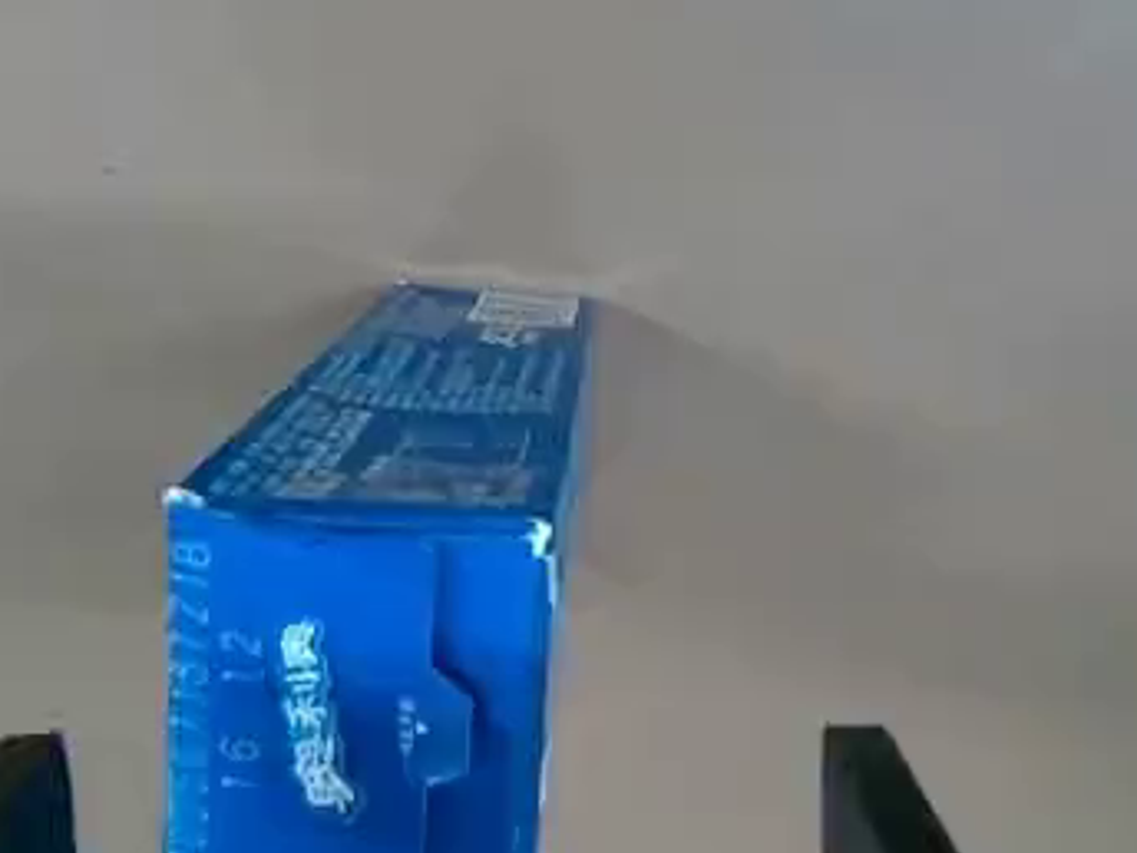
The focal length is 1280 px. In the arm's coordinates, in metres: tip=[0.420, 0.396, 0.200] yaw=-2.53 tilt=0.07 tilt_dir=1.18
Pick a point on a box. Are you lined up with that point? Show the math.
Box: at (368, 540)
Going straight down, the gripper lands at: (473, 681)
Offset right in the picture: about -0.013 m
Offset up in the picture: about 0.020 m
Picture right, in the arm's axes = (cos(yaw), sin(yaw)) = (cos(-2.53), sin(-2.53)) = (-0.819, -0.574)
Picture up, in the arm's axes = (-sin(yaw), cos(yaw)) = (0.574, -0.819)
Move = offset right * picture right + offset up * picture up = -0.013 * (-0.819, -0.574) + 0.020 * (0.574, -0.819) = (0.022, -0.009) m
Target = tip + move = (0.420, 0.396) + (0.022, -0.009) = (0.442, 0.387) m
Length of the move = sqrt(0.022^2 + (-0.009)^2) = 0.024 m
Lined up (within 0.02 m)? 0.024 >= 0.02, so no
